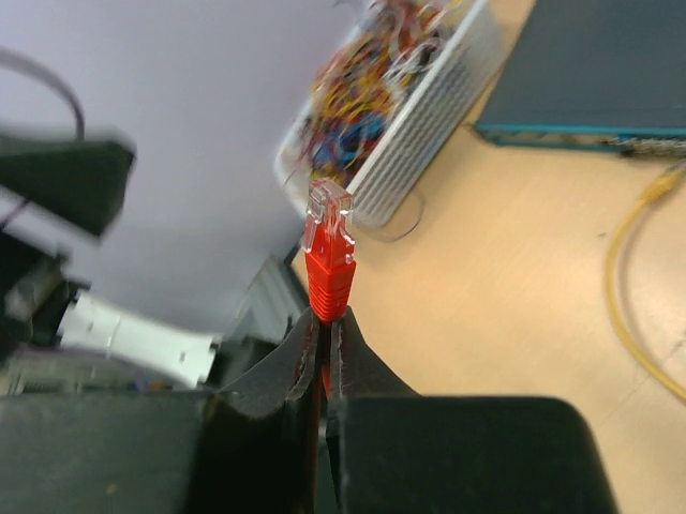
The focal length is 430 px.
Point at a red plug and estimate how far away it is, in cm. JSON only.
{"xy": [327, 241], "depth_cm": 10.9}
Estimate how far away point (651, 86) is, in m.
0.338
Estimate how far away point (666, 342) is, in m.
0.309
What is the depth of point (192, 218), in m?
0.720
